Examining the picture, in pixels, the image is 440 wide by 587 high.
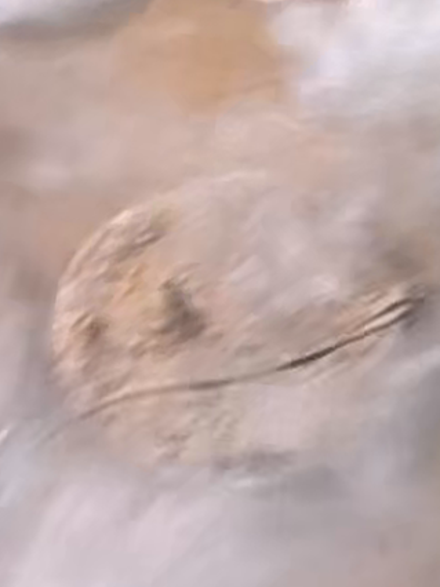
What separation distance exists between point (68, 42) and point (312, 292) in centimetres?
43.2

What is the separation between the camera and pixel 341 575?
0.783 meters

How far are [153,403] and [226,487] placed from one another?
86 millimetres

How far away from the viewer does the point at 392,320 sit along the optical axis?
0.874 metres

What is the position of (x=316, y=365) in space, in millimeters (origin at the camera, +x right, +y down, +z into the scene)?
(76, 56, 855)

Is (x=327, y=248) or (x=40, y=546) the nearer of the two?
(x=40, y=546)

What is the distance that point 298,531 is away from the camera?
0.801 metres

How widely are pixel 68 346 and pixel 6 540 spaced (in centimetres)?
15.4

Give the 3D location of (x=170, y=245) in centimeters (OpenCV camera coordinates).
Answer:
(-4.3, -4.1, 92.8)

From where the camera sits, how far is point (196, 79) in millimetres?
1116

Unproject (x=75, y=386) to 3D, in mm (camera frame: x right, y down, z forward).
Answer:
(-114, 72, 865)

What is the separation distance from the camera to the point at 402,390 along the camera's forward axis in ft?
2.678

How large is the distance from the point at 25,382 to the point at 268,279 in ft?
0.704

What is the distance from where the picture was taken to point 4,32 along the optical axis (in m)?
1.140

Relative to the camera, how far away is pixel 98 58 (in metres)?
1.130

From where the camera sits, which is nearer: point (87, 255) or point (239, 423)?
point (239, 423)

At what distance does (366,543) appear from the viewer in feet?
2.566

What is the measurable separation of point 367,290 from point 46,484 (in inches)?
11.81

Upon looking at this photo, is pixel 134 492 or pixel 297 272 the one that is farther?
pixel 297 272

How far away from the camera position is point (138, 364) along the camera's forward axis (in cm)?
86.5

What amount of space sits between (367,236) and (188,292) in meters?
0.169
